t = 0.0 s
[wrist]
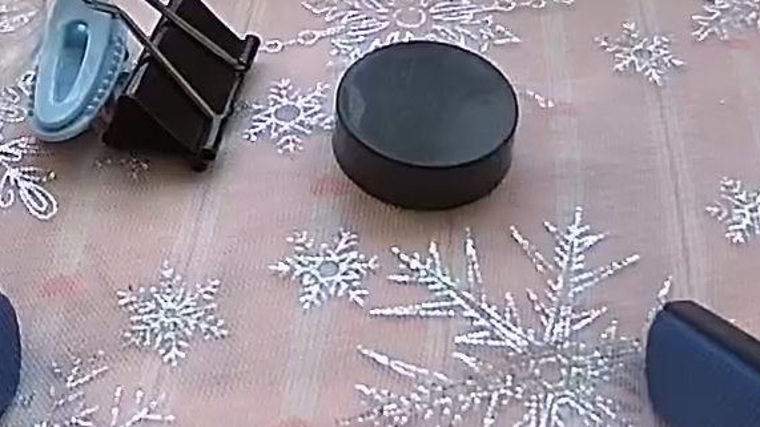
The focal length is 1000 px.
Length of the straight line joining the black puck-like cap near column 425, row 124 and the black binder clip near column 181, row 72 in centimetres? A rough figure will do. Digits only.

5

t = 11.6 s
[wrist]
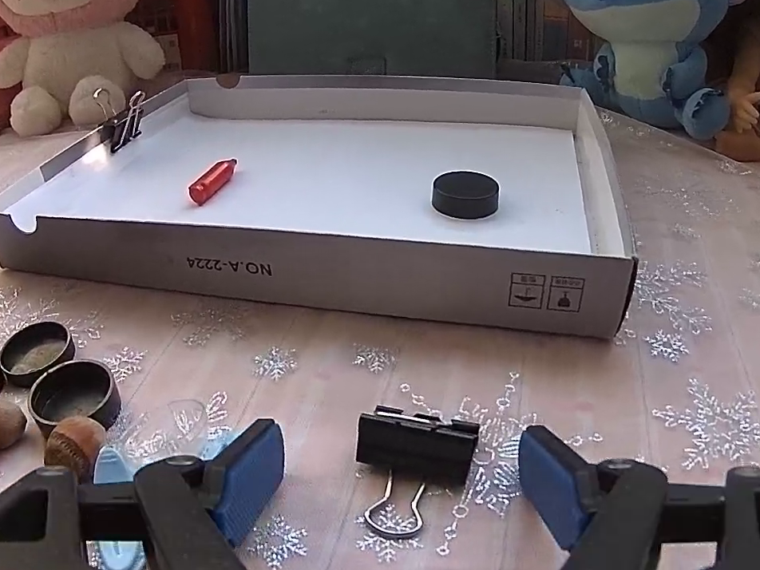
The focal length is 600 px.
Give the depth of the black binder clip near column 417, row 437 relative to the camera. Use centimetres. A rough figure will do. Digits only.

16

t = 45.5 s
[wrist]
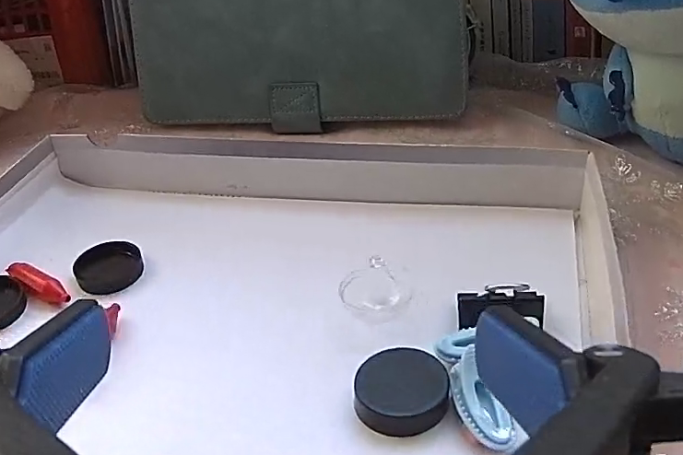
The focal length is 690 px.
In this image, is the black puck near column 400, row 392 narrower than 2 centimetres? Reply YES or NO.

NO

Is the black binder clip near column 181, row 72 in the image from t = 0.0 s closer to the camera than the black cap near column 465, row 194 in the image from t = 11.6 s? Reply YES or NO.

YES

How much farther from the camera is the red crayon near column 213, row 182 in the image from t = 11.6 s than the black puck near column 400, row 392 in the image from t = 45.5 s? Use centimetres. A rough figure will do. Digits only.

9

